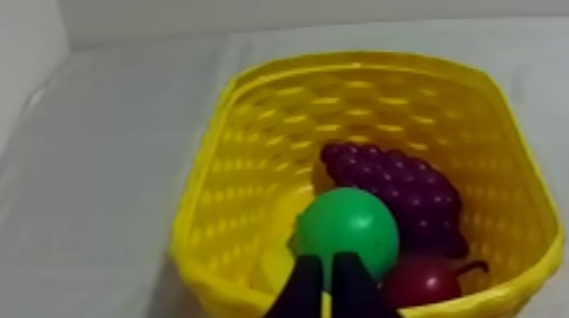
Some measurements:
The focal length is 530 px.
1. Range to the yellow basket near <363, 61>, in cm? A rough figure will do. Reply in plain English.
The yellow basket near <363, 61> sits 38 cm from the camera.
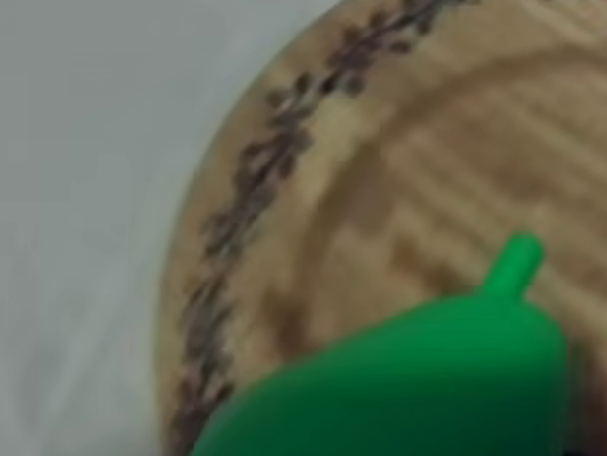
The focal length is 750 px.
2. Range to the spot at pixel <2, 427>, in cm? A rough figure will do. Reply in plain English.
The spot at pixel <2, 427> sits 29 cm from the camera.
